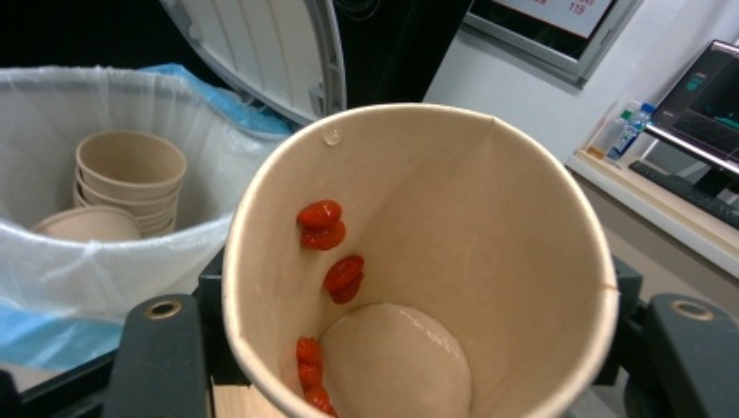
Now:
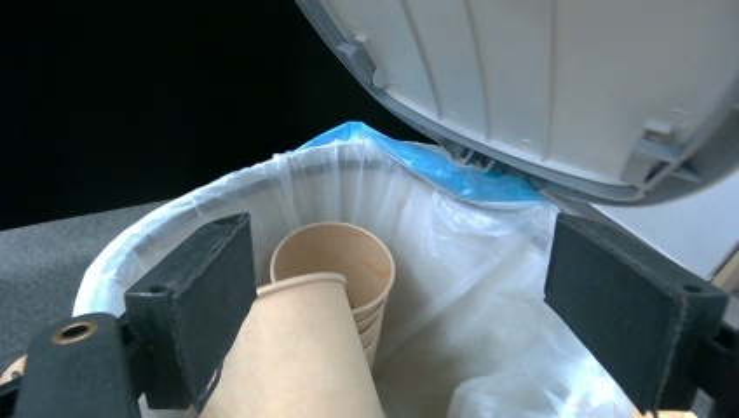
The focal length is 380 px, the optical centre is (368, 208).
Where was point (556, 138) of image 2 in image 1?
[293, 90]
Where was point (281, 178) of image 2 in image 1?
[99, 86]
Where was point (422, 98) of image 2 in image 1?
[224, 53]
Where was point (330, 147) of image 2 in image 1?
[148, 75]
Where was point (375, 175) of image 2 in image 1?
[185, 106]
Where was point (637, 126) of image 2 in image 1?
[317, 82]
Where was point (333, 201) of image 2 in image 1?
[147, 119]
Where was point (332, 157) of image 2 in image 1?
[149, 83]
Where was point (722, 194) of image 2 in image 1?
hidden
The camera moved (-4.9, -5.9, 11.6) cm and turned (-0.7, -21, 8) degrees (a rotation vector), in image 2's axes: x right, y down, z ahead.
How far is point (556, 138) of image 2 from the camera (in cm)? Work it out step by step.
In image 1: (293, 90)
Lens distortion: small
With the camera's turn undone = (293, 90) rotated by (0.7, 21, -8) degrees = (417, 88)
Disparity in x = 417 - 556 = -139 px
Pixels from centre = 417 - 368 = 49 px
Depth = (focal length × move right - pixels from centre × move ahead) / disparity = (380 × (-4.9) - 49 × 11.6) / (-139) = (-1862 - 568.4) / (-139) = -2430.4 / (-139) = 17.5 cm
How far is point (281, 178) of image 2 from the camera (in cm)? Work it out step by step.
In image 1: (99, 86)
Lens distortion: small
With the camera's turn undone = (99, 86) rotated by (0.7, 21, -8) degrees = (259, 125)
Disparity in y = 125 - 178 = -53 px
Pixels from centre = 125 - 208 = -83 px
Depth = (focal length × move down - pixels from centre × move ahead) / disparity = (380 × (-5.9) - (-83) × 11.6) / (-53) = (-2242 - (-962.8)) / (-53) = -1279.2 / (-53) = 24.1 cm
